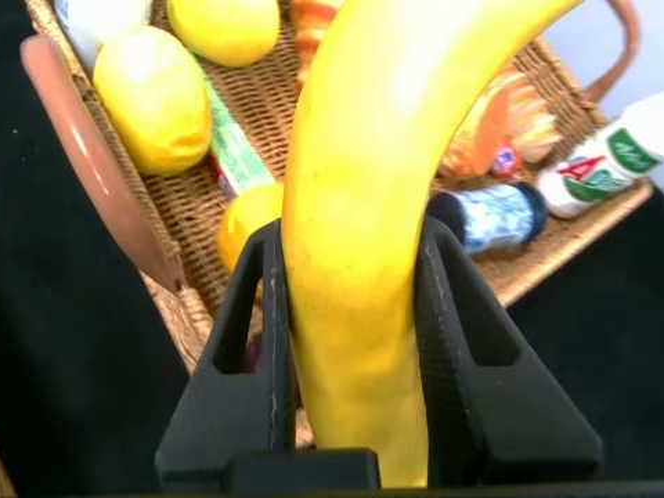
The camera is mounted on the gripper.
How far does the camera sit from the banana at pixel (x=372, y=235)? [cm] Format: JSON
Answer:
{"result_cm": 9.5}
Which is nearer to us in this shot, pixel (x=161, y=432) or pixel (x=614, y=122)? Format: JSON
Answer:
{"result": "pixel (x=161, y=432)"}
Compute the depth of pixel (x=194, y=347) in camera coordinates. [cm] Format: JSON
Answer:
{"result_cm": 23.2}
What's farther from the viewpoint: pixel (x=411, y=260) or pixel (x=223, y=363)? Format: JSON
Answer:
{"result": "pixel (x=411, y=260)"}
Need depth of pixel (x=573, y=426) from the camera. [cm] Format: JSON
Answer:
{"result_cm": 6.9}
